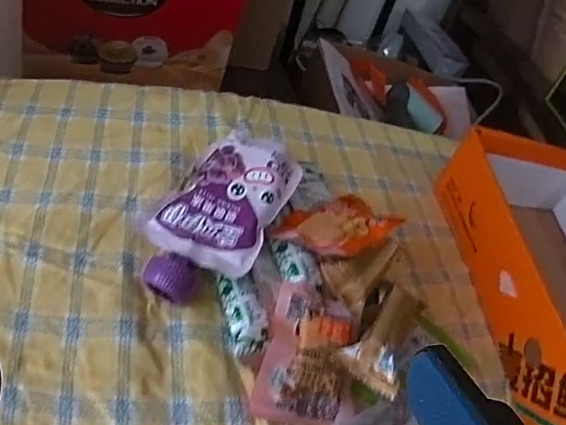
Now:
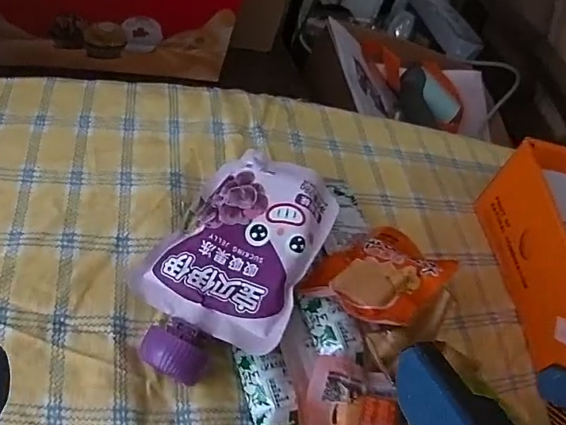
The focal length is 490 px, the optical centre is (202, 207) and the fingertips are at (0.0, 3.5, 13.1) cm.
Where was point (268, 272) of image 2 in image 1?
[244, 217]
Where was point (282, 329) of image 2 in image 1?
[254, 258]
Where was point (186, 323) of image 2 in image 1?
[179, 255]
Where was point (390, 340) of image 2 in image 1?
[341, 270]
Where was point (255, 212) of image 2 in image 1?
[235, 174]
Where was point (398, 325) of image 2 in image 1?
[347, 257]
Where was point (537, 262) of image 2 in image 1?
[484, 229]
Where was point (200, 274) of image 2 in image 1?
[191, 220]
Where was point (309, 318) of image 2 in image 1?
[278, 257]
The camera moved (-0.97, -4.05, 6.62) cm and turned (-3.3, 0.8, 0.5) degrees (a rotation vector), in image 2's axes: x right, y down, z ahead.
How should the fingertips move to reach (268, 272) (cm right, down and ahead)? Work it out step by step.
Same point in image 1: (244, 217)
Lens distortion: small
Without the rotation = (244, 217) rotated by (3.3, -0.8, -0.5) degrees = (237, 188)
Shift in y = 188 - 272 = -84 px
Pixels from centre = 188 - 207 = -19 px
Depth = (focal length · move down - pixels from centre · move ahead) / shift = (490 · (-4.05) - (-19) · 6.62) / (-84) = (-1984.5 - (-125.78)) / (-84) = -1858.72 / (-84) = 22.1 cm
Right of the camera = (x - centre x) · depth / focal length = (268 - 202) · 22.1 / 490 = 3.0 cm
Down from the camera = (y - centre y) · depth / focal length = (272 - 207) · 22.1 / 490 = 2.9 cm
From the fingertips = (right, down, depth) - fingertips = (3.0, 2.9, 22.1) - (0.0, 3.5, 13.1) = (3.0, -0.6, 9.0) cm
If I closed now, would that point be between the fingertips? no
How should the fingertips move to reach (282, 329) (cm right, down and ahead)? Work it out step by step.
Same point in image 1: (254, 258)
Lens distortion: small
Without the rotation = (254, 258) rotated by (3.3, -0.8, -0.5) degrees = (247, 229)
Shift in y = 229 - 329 = -100 px
Pixels from centre = 229 - 207 = 22 px
Depth = (focal length · move down - pixels from centre · move ahead) / shift = (490 · (-4.05) - 22 · 6.62) / (-100) = (-1984.5 - 145.64) / (-100) = -2130.14 / (-100) = 21.3 cm
Right of the camera ≈ 3.6 cm
Down from the camera ≈ 5.5 cm
From the fingertips = (right, down, depth) - fingertips = (3.6, 5.5, 21.3) - (0.0, 3.5, 13.1) = (3.6, 2.0, 8.2) cm
If I closed now, would that point be between the fingertips? no
